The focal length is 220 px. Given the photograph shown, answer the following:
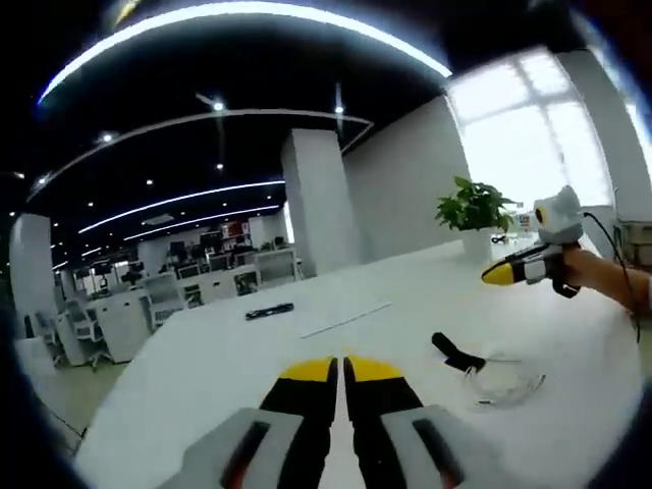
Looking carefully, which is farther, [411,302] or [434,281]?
[434,281]

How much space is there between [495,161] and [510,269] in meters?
2.129

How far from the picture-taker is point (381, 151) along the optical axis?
9.278ft

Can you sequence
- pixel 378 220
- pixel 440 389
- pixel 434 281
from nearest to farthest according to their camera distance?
pixel 440 389
pixel 434 281
pixel 378 220

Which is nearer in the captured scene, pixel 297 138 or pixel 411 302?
pixel 411 302

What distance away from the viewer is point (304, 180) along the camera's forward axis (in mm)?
2579

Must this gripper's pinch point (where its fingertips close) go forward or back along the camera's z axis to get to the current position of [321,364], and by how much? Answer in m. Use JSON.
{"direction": "back", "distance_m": 0.027}

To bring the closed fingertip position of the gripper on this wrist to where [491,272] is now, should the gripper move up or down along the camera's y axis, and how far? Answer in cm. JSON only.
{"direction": "up", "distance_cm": 2.9}

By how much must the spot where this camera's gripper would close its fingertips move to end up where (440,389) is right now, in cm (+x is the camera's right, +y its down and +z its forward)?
(12.4, 10.4, 6.9)

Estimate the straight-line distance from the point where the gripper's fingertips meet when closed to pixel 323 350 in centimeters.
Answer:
25.3

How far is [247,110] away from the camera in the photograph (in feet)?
6.310

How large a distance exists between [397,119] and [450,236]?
67.60 inches

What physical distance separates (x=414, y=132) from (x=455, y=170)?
0.768 m

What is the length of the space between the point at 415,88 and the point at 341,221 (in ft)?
7.036

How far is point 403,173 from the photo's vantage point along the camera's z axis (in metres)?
2.571

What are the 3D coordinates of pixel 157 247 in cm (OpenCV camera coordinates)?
(-490.2, -27.3, 437.4)

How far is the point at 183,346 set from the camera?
403mm

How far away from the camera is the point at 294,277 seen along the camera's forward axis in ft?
7.150

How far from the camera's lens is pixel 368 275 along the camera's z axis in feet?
2.947

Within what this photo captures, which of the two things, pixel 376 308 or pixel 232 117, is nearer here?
pixel 376 308

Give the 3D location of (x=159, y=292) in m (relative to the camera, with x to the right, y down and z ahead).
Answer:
(-1.743, 0.354, 1.565)

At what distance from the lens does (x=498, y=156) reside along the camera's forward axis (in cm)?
149.6

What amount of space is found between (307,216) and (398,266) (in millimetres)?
1861

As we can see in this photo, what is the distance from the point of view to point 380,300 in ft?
1.845

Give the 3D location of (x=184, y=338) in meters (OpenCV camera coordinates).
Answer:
(-0.418, 0.226, 0.454)

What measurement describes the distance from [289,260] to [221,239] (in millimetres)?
2948

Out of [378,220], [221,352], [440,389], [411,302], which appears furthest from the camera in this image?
[378,220]
